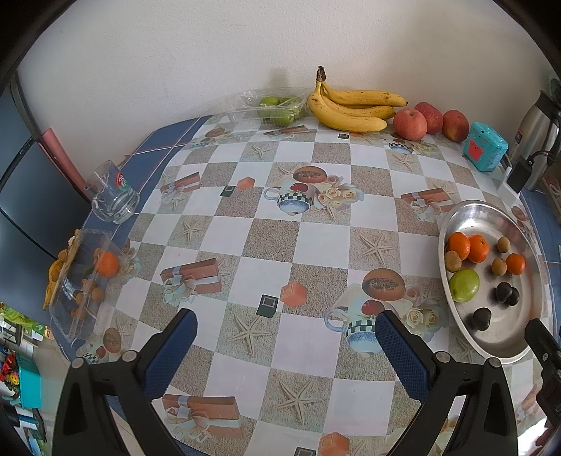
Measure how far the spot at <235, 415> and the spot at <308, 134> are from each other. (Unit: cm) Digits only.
46.4
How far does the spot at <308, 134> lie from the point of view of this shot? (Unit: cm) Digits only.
38.4
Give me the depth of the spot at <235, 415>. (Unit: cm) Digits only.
17.4
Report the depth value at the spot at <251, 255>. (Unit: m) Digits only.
0.271
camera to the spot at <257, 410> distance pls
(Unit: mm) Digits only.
176
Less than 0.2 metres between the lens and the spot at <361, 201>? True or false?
false
